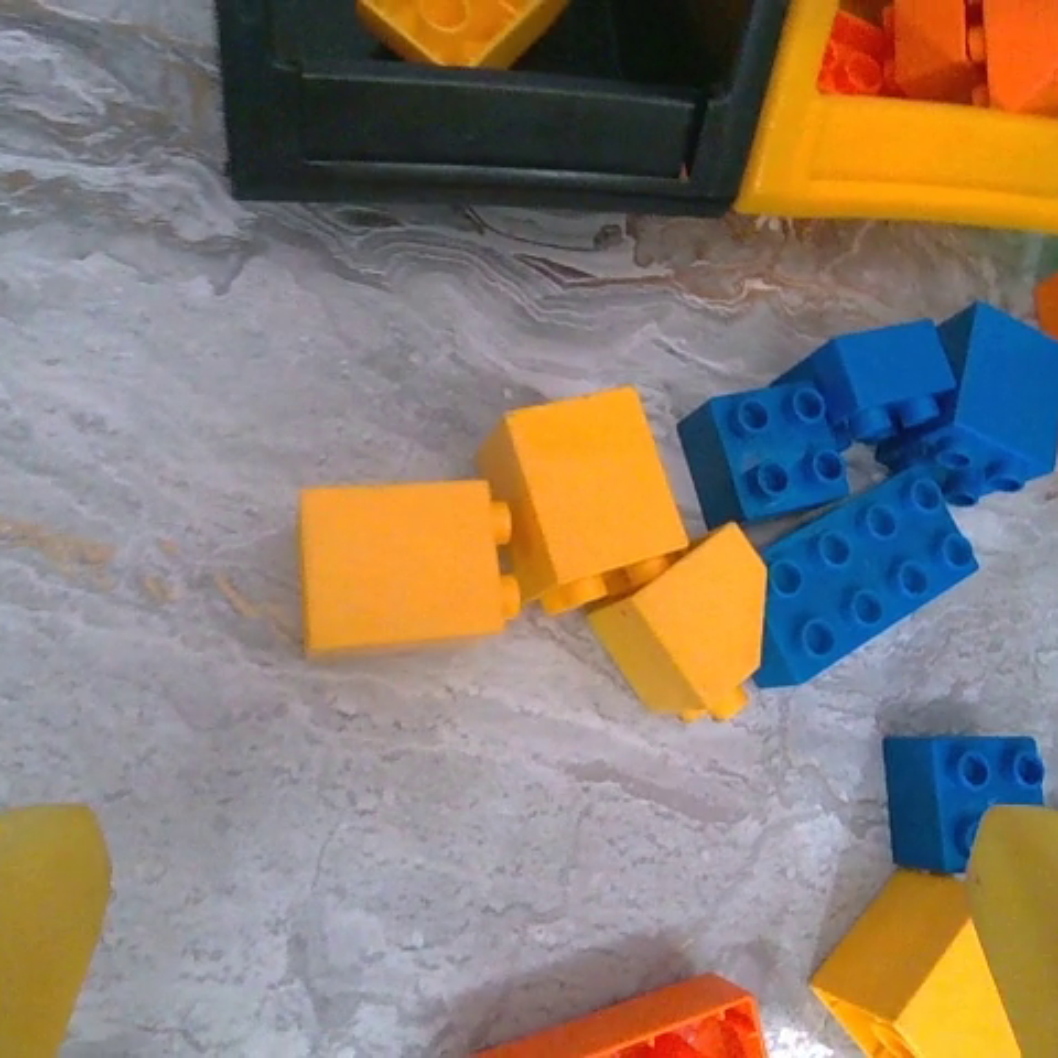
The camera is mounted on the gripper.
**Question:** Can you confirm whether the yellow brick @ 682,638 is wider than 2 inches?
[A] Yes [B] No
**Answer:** [B]

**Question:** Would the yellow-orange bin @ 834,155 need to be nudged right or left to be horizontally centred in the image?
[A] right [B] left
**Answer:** [B]

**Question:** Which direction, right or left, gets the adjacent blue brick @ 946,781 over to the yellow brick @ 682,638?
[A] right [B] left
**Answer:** [B]

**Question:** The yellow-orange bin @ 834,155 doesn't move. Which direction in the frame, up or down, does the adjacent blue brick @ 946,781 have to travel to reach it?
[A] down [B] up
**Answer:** [B]

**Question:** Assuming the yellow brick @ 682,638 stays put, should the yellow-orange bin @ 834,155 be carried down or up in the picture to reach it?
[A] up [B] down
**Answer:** [B]

